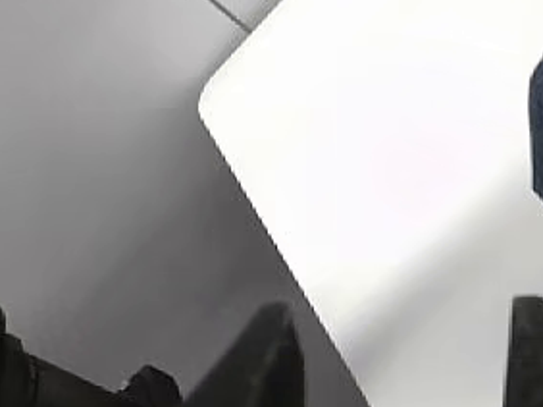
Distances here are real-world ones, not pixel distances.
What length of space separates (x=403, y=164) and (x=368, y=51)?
124 millimetres

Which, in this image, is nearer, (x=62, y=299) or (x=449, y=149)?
(x=449, y=149)

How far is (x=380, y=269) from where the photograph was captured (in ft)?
1.900

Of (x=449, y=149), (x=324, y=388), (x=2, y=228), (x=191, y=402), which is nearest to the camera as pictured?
(x=191, y=402)

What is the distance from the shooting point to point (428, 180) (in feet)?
1.917

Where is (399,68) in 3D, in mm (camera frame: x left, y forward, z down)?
(-90, 658, -95)

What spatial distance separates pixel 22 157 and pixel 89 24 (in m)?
0.123

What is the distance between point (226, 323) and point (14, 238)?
23.8cm

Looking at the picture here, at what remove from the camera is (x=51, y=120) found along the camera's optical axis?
0.804m

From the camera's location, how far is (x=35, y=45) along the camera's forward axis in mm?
772

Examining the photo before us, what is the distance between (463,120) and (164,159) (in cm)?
34.8

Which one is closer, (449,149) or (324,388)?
(449,149)

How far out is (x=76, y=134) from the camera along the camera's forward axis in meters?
0.817

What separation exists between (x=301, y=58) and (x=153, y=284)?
11.29 inches

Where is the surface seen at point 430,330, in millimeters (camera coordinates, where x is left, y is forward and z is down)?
(-89, 528, 72)

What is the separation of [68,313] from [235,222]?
0.557ft

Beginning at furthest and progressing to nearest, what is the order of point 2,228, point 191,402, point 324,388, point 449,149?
point 324,388, point 2,228, point 449,149, point 191,402

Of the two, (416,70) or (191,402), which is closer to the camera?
(191,402)

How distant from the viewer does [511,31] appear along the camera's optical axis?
1.952ft

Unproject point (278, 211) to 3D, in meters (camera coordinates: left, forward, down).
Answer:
(-0.005, 0.679, 0.005)

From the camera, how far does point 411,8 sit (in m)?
0.682

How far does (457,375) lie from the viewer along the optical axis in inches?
19.69

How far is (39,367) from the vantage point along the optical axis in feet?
1.815
